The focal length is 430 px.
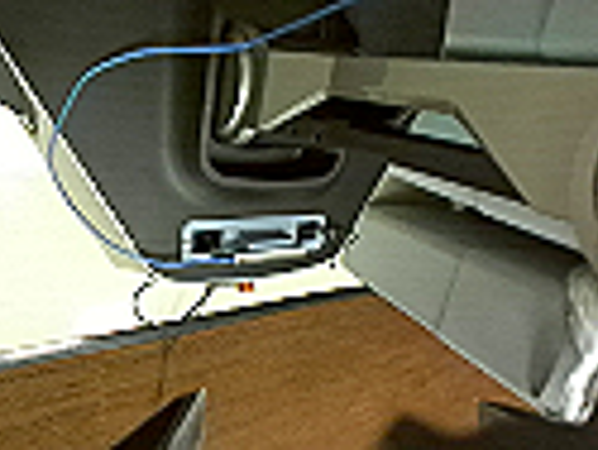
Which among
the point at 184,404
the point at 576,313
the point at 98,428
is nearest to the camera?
the point at 184,404

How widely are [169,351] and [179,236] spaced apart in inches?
22.09

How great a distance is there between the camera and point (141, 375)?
947 millimetres

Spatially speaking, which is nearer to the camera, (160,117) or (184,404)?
(184,404)

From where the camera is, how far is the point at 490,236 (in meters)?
1.000

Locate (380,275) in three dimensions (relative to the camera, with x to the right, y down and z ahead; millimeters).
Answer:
(201, 126, 1110)

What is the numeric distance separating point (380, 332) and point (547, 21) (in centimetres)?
97.5

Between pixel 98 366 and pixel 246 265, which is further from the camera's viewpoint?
pixel 98 366

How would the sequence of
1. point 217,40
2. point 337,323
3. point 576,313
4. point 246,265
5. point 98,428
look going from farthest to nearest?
point 337,323
point 98,428
point 576,313
point 246,265
point 217,40

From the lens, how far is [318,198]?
0.629 metres

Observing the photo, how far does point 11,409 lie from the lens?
2.619 ft

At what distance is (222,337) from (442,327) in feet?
1.658

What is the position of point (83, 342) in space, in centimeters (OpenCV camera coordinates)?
(-43.7, 23.8, 84.7)

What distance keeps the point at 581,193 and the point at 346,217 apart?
0.472 m

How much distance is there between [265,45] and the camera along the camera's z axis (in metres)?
0.420

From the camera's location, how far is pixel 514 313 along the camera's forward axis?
83.8 cm

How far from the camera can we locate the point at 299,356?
48.89 inches

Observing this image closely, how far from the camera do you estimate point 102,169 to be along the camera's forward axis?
1.431 feet

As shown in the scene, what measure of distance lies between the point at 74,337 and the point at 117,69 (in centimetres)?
62.3

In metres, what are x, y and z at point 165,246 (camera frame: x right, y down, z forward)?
(-0.158, 0.025, 0.500)

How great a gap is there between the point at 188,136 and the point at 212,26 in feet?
0.377

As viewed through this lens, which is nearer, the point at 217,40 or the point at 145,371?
the point at 217,40

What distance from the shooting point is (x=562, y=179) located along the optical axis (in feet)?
0.732
